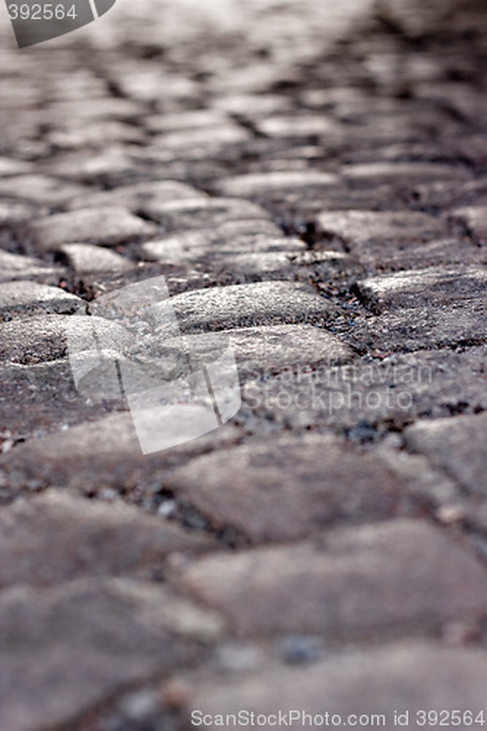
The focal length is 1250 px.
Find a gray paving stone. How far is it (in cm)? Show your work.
Location: (290, 489)
Opposite edges: (167, 483), (418, 506)
Apparent size = √((418 - 167)² + (506 - 483)²) = 252 px
True size ≈ 15.0 cm
Depth = focal length · true size / apparent size = 1250 · 15.0 / 252 = 74.4 cm
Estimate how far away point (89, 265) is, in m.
0.950
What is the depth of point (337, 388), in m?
0.804
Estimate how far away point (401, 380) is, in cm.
80.7
